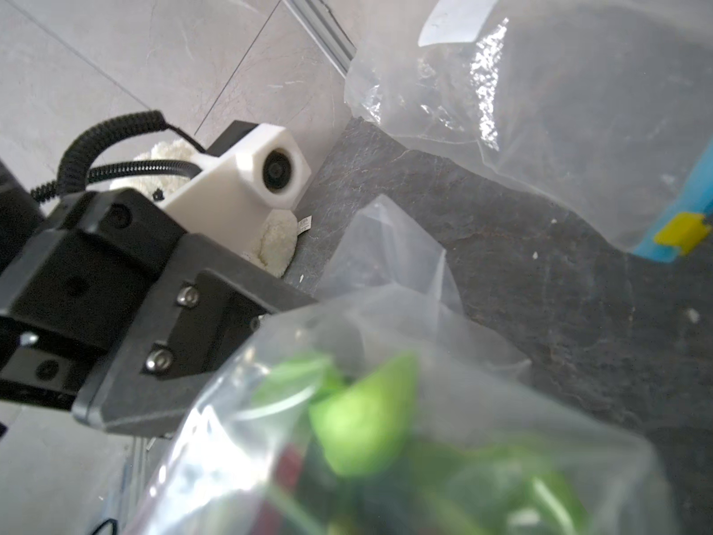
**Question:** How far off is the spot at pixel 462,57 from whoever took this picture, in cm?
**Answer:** It's roughly 18.9 cm from the lens.

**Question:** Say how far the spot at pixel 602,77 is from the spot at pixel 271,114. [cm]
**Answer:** It's about 49.7 cm.

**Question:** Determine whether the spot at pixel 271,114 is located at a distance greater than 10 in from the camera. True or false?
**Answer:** True.

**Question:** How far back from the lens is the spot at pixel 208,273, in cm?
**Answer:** The depth is 11.0 cm.

